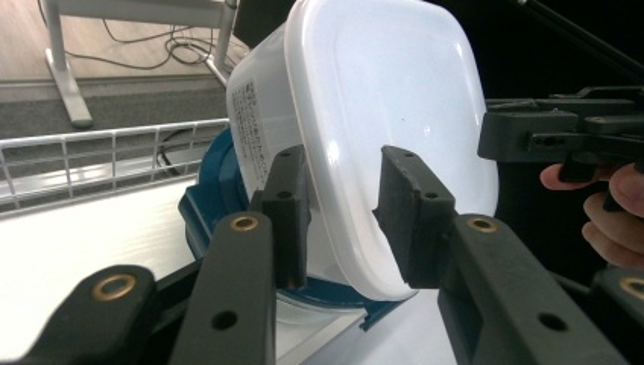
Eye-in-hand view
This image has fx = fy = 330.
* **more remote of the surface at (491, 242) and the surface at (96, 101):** the surface at (96, 101)
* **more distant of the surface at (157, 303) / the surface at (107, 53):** the surface at (107, 53)
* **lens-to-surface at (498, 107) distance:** 185 mm
